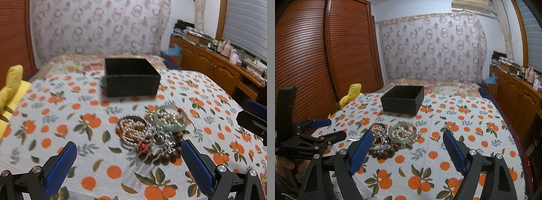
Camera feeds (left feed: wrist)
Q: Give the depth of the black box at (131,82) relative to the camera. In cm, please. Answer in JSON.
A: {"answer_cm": 28.8}
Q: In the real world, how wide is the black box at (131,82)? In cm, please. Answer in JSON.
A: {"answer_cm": 12.6}
